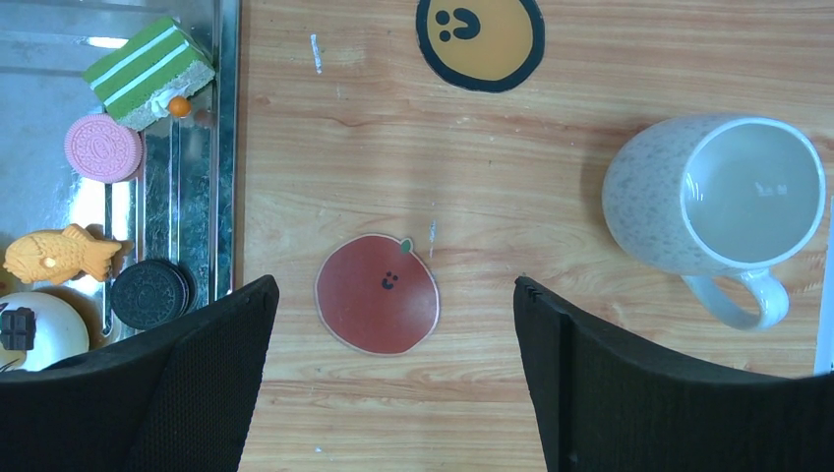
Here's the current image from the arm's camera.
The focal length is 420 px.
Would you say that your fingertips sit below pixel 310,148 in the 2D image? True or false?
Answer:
True
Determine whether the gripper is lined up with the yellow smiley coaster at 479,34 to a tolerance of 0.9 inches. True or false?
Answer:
False
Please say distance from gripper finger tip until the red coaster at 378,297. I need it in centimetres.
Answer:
About 14.8 centimetres
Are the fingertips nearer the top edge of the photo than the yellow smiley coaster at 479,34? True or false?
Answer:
False
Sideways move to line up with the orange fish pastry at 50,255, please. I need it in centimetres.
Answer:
Left by 22.3 centimetres
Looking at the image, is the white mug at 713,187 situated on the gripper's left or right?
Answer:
Right
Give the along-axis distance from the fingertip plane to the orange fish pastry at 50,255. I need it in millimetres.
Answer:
About 78 millimetres
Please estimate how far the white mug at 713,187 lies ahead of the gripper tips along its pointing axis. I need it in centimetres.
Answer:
About 12.3 centimetres
